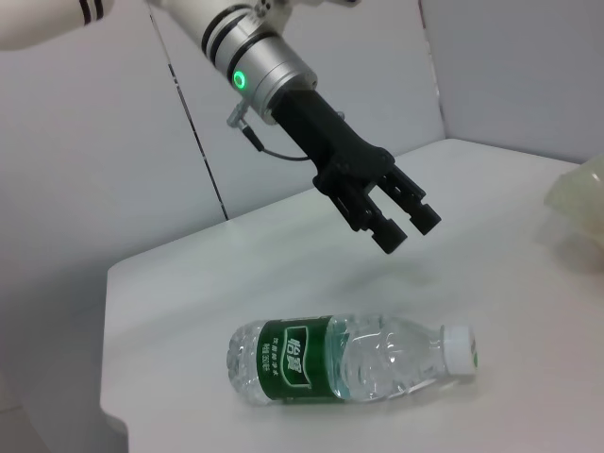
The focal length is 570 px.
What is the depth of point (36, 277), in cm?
83.5
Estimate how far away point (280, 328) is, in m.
0.414
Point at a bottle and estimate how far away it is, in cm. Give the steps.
Position in the image: (349, 358)
Edge pixels: (226, 362), (476, 355)
Apparent size = √((476 - 226)² + (362 - 355)²) = 250 px
Actual size ≈ 18.1 cm
Depth = focal length · actual size / apparent size = 570 · 18.1 / 250 = 41.3 cm
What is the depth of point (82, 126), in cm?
79.3
